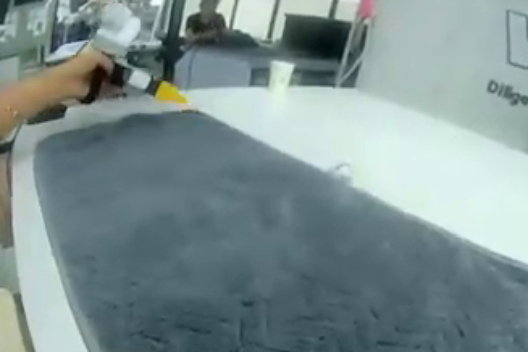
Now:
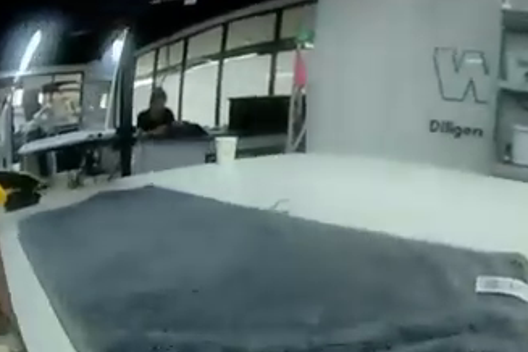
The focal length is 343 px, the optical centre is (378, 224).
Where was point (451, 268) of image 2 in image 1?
[524, 307]
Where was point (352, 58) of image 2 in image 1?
[423, 0]
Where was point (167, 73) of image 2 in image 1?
out of view
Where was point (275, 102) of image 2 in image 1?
[333, 26]
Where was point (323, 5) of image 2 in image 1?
out of view
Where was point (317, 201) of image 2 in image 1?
[379, 166]
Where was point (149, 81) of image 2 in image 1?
out of view
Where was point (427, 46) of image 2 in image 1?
[503, 5]
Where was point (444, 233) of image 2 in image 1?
[514, 246]
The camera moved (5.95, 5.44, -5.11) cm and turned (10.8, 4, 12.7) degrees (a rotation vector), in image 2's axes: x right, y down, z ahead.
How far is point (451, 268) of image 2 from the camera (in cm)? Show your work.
Same point in image 1: (524, 307)
Lens distortion: too large to triangulate
Depth by eye ≈ 32.2 cm
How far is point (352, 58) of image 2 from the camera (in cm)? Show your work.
Same point in image 1: (423, 0)
Lens distortion: too large to triangulate
Depth by eye ≈ 282.9 cm
